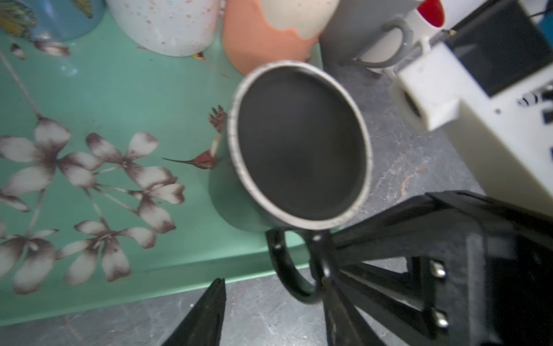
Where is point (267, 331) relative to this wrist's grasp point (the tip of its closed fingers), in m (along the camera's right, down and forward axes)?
(-0.006, 0.071, 0.065)

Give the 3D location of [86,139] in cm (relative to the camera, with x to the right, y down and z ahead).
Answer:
(-13.3, -2.3, 13.7)

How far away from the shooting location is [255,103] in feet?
0.289

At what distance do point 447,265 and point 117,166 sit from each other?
0.200m

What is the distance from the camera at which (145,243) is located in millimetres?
138

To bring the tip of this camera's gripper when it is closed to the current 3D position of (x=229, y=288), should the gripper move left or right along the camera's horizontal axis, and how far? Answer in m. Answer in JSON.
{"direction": "left", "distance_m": 0.036}

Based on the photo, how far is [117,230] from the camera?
133 millimetres

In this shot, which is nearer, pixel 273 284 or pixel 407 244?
pixel 407 244

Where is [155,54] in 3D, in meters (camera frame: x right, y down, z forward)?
(-0.104, -0.099, 0.168)

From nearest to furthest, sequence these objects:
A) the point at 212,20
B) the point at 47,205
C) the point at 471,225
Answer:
the point at 471,225 < the point at 47,205 < the point at 212,20

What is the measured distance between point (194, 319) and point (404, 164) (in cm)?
30.7

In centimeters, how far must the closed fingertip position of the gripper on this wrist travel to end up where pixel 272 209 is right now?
4.2

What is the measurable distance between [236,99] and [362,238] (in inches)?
3.83

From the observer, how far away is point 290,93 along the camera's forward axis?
0.099m

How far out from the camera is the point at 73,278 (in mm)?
120

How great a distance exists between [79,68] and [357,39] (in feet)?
0.829

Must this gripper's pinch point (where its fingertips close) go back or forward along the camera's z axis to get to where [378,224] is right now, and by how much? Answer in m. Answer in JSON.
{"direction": "forward", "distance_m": 0.027}

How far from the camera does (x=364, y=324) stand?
6.5 centimetres

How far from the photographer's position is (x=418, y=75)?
0.091 metres

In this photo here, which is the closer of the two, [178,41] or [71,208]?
[71,208]

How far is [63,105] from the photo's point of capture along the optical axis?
13.6 centimetres

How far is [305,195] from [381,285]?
0.088 meters

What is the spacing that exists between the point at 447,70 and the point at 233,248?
167mm

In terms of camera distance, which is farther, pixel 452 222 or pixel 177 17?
pixel 177 17

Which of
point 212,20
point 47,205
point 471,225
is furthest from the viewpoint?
point 212,20

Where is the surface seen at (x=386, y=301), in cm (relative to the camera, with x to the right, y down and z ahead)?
(6.2, 6.5, 10.6)

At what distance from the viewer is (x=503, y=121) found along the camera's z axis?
0.257ft
